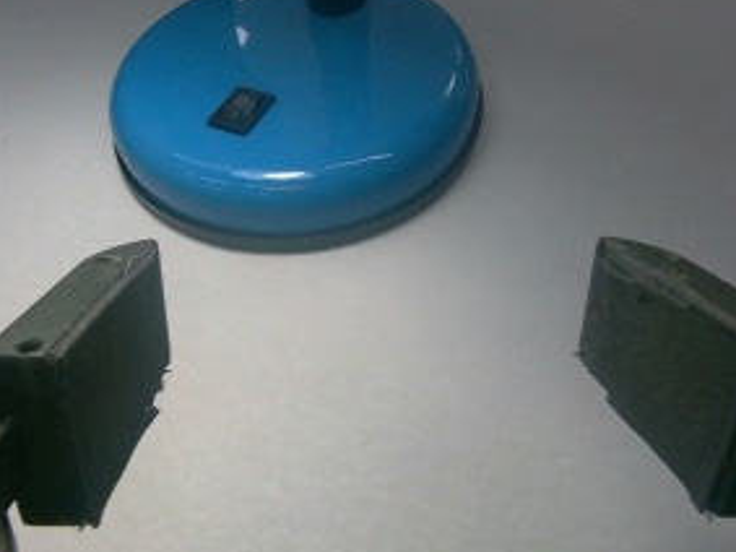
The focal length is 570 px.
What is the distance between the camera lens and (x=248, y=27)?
21.6 cm

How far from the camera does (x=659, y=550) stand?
0.134 meters

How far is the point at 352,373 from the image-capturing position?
0.160 metres

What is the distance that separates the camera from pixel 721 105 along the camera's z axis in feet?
0.736

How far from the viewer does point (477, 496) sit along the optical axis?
0.463 ft

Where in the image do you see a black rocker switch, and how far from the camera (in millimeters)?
(243, 110), 188 millimeters

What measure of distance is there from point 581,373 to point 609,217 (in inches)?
2.38

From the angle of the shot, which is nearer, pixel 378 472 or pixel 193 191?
pixel 378 472

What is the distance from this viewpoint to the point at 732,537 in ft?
0.446

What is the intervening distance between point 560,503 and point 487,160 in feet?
0.392

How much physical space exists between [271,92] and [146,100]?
1.75 inches

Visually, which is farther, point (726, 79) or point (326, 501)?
point (726, 79)

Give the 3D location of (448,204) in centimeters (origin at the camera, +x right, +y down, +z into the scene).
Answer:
(2.7, -2.5, 19.7)

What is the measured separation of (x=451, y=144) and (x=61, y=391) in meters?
0.153

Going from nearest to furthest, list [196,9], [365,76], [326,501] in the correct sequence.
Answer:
[326,501] → [365,76] → [196,9]

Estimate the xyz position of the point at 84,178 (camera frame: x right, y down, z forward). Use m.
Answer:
(-0.107, -0.037, 0.207)

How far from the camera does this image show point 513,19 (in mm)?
261

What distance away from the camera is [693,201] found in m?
0.196
